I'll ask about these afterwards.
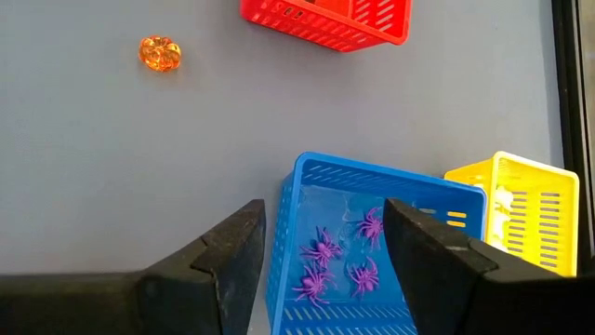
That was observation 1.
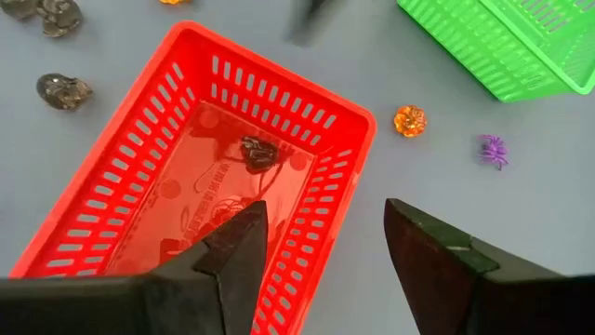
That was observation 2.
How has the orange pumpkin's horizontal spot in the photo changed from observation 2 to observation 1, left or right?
left
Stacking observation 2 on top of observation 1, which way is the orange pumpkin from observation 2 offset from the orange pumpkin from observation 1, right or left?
right
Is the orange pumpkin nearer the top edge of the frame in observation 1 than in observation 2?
yes
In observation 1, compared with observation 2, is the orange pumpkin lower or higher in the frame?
higher
